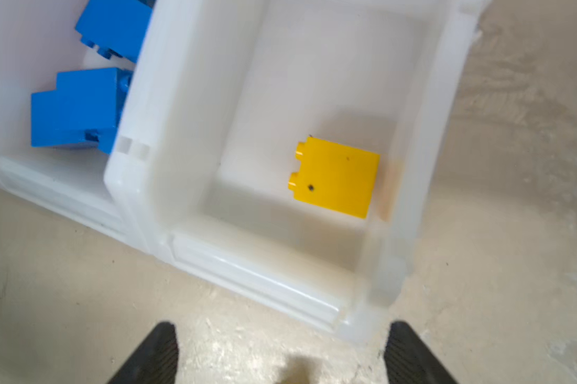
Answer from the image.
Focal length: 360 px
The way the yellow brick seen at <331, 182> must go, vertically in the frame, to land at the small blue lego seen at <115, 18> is up.
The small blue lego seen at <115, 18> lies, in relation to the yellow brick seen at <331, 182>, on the left side of it in the image.
